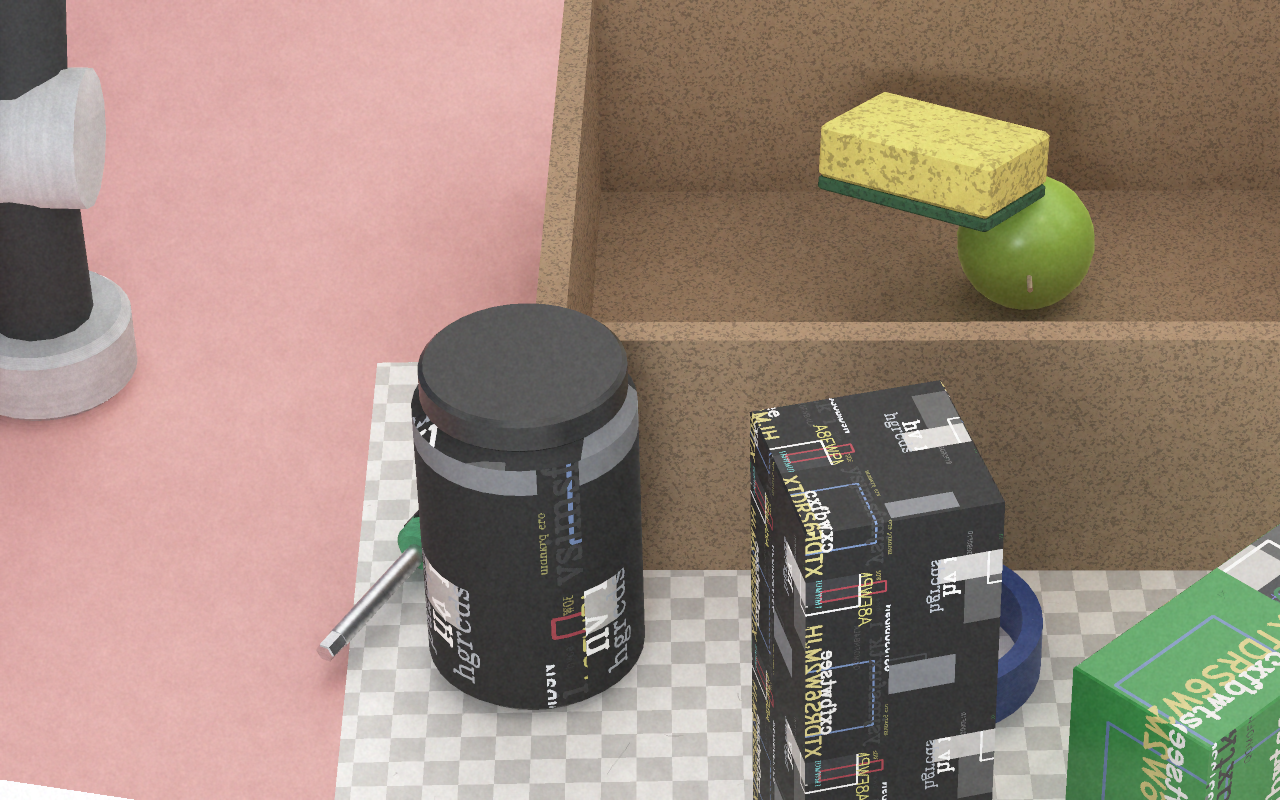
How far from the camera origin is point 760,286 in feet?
5.69

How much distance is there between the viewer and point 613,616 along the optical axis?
1.48m

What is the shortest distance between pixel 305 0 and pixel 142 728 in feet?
1.90

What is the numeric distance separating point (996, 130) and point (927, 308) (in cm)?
10.0

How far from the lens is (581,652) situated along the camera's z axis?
1483 mm

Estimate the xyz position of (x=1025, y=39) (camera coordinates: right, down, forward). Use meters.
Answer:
(0.182, -0.170, 1.744)

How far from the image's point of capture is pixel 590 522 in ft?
4.75

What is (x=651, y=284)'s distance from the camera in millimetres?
1738

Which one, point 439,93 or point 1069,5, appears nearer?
point 1069,5

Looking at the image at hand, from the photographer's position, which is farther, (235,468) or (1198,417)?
(235,468)

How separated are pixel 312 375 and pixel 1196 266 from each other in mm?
417

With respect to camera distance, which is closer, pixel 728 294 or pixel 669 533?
pixel 669 533

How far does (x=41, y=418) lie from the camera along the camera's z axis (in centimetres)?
166.4

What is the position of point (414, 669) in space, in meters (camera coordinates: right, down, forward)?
(-0.093, 0.111, 1.525)

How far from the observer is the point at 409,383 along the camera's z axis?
1.69 m

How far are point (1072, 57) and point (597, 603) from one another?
42.9 centimetres

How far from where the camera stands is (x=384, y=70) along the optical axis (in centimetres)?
190.5
